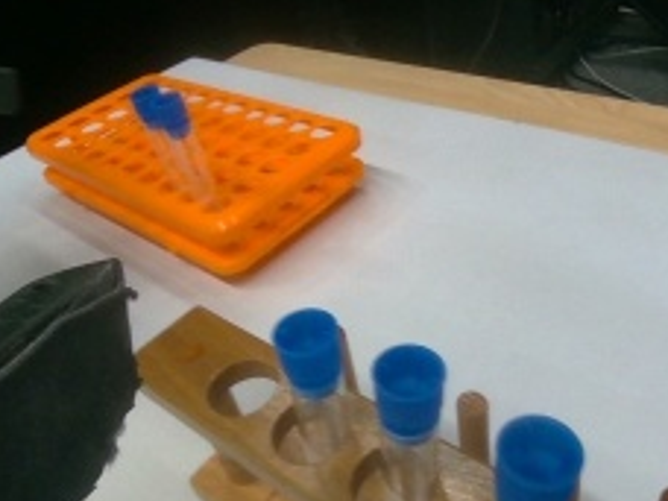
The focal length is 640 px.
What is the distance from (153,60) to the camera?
1.410 metres

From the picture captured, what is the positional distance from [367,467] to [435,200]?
257 mm

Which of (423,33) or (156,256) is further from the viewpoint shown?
(423,33)

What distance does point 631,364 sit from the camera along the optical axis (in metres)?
0.276

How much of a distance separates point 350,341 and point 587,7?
6.191ft

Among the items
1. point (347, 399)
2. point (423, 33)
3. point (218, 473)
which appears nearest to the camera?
point (347, 399)

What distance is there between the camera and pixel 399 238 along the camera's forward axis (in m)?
0.383

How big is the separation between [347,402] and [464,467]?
0.113ft

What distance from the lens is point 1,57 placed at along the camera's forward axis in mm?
1141

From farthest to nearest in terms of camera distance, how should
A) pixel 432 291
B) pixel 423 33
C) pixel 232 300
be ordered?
pixel 423 33
pixel 232 300
pixel 432 291

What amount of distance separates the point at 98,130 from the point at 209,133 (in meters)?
0.101

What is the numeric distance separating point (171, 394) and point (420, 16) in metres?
1.415

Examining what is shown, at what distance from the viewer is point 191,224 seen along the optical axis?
1.175 ft

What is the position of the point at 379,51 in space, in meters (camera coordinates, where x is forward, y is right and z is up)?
(1.636, 0.120, 0.514)

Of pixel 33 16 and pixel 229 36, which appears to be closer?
pixel 33 16

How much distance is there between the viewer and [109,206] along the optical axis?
44.1cm

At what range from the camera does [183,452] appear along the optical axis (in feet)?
0.957

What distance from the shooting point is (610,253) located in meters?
0.334

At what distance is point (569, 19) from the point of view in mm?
1825

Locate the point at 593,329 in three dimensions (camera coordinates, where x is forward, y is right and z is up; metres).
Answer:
(0.297, 0.124, -0.038)

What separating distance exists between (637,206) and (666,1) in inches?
63.54

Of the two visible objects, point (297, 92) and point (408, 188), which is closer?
point (408, 188)

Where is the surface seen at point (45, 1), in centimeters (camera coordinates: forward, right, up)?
(118.4, -52.2, 45.3)
